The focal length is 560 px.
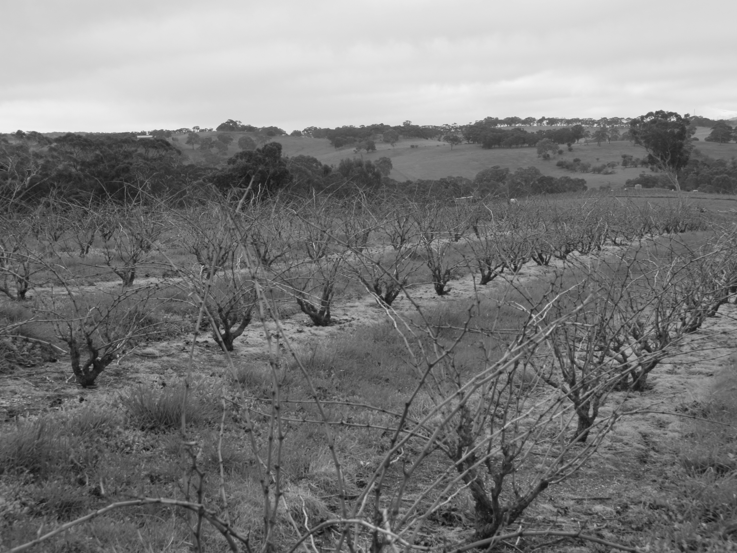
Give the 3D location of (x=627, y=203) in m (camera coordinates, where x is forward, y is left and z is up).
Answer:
(16.29, -7.54, 2.13)

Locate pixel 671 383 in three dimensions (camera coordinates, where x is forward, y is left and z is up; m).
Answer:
(5.45, -2.96, -1.04)

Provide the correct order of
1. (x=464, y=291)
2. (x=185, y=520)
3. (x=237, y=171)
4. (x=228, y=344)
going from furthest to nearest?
1. (x=237, y=171)
2. (x=464, y=291)
3. (x=228, y=344)
4. (x=185, y=520)

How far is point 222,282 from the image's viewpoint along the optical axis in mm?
9092

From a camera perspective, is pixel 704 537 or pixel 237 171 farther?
pixel 237 171

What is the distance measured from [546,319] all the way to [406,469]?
212 centimetres

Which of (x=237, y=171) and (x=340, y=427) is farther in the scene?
(x=237, y=171)

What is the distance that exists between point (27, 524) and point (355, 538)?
5.78 feet

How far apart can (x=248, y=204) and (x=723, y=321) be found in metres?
7.61

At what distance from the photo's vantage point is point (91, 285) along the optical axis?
24.1 ft

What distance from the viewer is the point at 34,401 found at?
13.9 feet

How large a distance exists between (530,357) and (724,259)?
17.0 feet

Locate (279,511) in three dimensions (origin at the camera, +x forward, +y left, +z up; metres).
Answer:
(2.97, 0.47, -1.23)

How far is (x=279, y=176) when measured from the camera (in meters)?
26.7

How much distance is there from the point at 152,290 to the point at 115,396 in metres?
2.10

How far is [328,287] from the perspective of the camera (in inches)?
299

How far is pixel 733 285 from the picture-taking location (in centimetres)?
652

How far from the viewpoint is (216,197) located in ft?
30.8

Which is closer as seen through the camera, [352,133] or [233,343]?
[233,343]

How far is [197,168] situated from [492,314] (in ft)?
77.0

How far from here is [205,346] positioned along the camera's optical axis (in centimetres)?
627

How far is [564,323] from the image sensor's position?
8.21 feet

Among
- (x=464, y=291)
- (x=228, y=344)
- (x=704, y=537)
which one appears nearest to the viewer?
(x=704, y=537)
